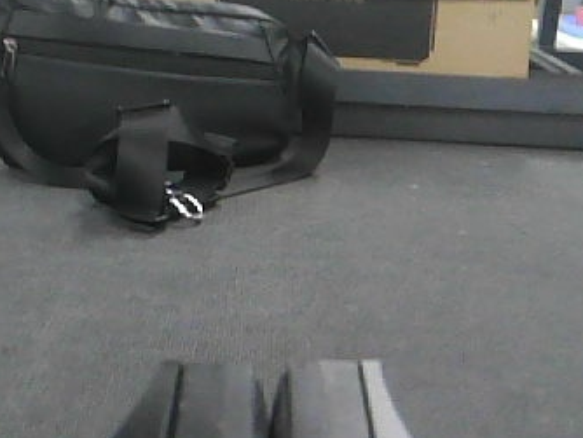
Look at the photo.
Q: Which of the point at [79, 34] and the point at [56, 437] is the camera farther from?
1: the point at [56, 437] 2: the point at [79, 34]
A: 2
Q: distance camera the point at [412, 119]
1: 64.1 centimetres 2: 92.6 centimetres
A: 2
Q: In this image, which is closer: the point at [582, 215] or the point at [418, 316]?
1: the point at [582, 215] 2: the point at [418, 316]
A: 2
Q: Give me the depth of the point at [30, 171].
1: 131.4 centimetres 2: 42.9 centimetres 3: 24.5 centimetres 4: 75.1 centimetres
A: 4
